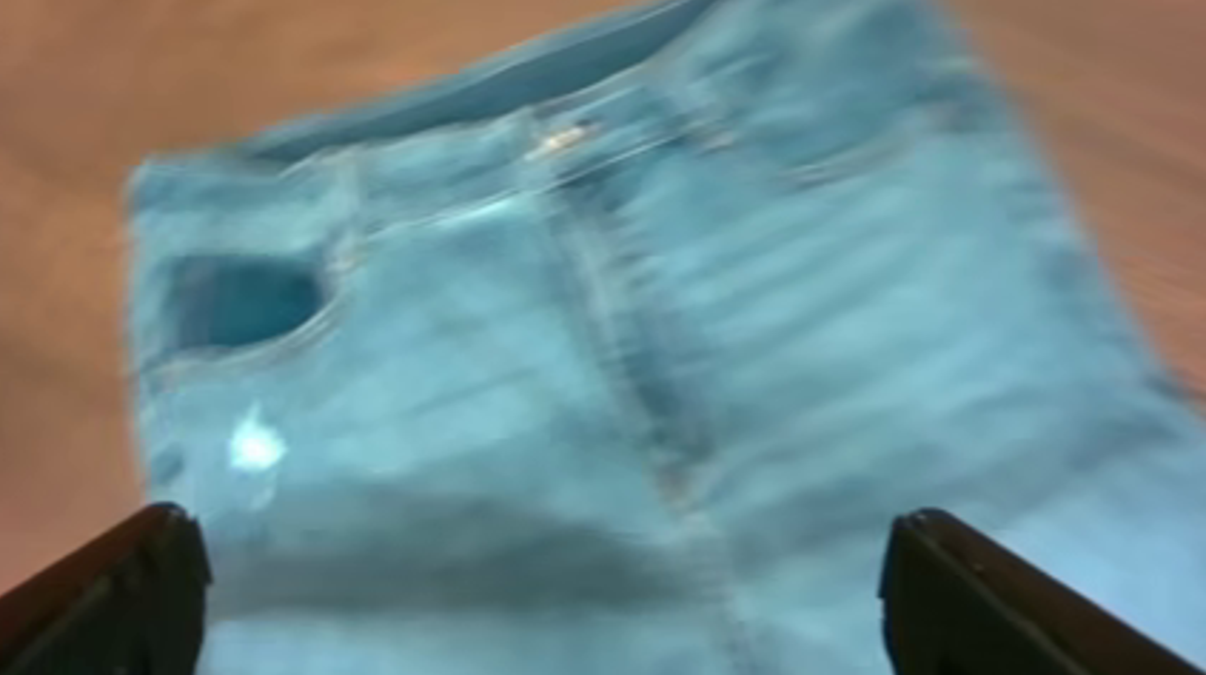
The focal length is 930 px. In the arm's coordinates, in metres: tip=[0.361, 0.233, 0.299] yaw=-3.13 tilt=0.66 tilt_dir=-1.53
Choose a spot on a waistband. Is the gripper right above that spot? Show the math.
Waistband: at (654, 75)
Where the gripper would land: (561, 469)
Offset right in the image ≈ 0.044 m
Offset up in the image ≈ 0.181 m
Image right, in the arm's axes = (cos(yaw), sin(yaw)) = (cos(-3.13), sin(-3.13)) = (-1.000, -0.012)
Image up, in the arm's axes = (-sin(yaw), cos(yaw)) = (0.012, -1.000)
Move = offset right * image right + offset up * image up = 0.044 * (-1.000, -0.012) + 0.181 * (0.012, -1.000) = (-0.042, -0.182) m
Target = tip + move = (0.361, 0.233) + (-0.042, -0.182) = (0.319, 0.051) m
Length of the move = sqrt((-0.042)^2 + (-0.182)^2) = 0.187 m
Lined up (within 0.02 m)? 0.187 >= 0.02, so no
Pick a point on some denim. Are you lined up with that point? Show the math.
Denim: at (617, 311)
Where the gripper would land: (561, 469)
Offset right in the image ≈ 0.025 m
Offset up in the image ≈ 0.068 m
Image right, in the arm's axes = (cos(yaw), sin(yaw)) = (cos(-3.13), sin(-3.13)) = (-1.000, -0.012)
Image up, in the arm's axes = (-sin(yaw), cos(yaw)) = (0.012, -1.000)
Move = offset right * image right + offset up * image up = 0.025 * (-1.000, -0.012) + 0.068 * (0.012, -1.000) = (-0.024, -0.068) m
Target = tip + move = (0.361, 0.233) + (-0.024, -0.068) = (0.337, 0.165) m
Length of the move = sqrt((-0.024)^2 + (-0.068)^2) = 0.072 m
Lined up (within 0.02 m)? 0.072 >= 0.02, so no
